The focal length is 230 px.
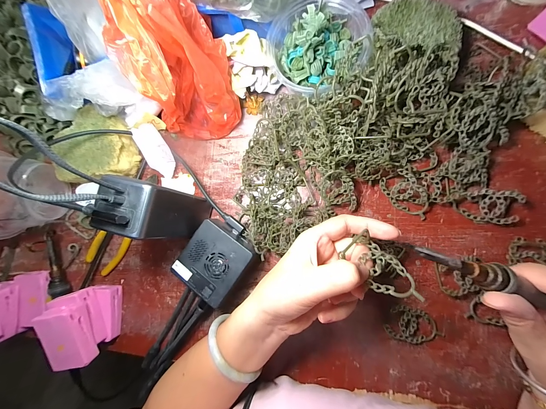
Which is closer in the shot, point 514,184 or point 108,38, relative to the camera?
point 108,38

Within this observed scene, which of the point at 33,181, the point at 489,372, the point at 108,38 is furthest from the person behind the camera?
the point at 33,181

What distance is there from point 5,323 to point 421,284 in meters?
0.541

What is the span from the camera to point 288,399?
21.3 cm

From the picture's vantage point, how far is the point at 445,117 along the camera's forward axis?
232 millimetres

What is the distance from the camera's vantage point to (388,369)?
269mm

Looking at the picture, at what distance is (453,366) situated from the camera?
0.260 m

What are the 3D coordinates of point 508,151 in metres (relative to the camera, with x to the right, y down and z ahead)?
(0.280, -0.063, 0.272)

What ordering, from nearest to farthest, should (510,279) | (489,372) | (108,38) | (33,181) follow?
1. (510,279)
2. (108,38)
3. (489,372)
4. (33,181)

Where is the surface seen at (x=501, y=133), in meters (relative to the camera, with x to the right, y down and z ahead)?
(0.245, -0.077, 0.246)

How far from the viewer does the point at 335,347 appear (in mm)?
280

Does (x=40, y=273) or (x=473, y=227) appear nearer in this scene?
(x=473, y=227)

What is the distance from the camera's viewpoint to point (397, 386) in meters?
0.265

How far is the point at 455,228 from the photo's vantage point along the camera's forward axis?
0.273 meters

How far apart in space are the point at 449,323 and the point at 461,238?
99 mm

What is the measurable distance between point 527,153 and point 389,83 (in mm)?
199

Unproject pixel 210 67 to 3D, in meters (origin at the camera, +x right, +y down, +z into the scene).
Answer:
(-0.064, -0.141, 0.235)

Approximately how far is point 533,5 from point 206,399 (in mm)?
594

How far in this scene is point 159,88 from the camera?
19.9 centimetres

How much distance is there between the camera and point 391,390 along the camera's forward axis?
268 mm

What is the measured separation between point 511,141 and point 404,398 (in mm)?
324

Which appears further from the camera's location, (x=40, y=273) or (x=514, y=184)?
(x=40, y=273)

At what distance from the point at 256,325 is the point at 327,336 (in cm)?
13.1
